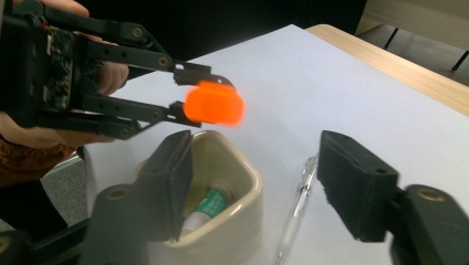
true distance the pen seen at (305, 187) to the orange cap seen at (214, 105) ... 18 centimeters.
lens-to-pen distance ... 27 centimeters.
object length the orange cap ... 4 centimeters.
